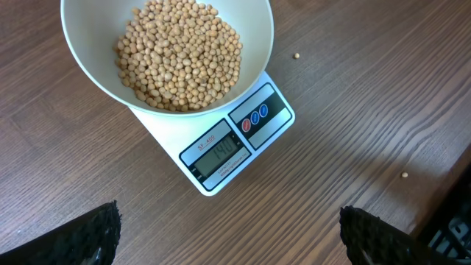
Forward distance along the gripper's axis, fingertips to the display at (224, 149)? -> Around 16.9 centimeters forward.
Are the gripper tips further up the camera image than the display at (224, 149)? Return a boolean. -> False.
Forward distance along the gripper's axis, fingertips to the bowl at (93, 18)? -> Around 15.7 centimeters forward.
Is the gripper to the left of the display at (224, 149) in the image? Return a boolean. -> false
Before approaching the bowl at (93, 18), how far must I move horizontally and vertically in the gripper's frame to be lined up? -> Go 12.3 centimeters left and 7.1 centimeters up.
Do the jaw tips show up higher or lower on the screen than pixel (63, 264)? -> The jaw tips are higher in the picture.
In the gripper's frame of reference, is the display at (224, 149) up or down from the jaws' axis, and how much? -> It's 6.7 centimeters down in the gripper's frame.
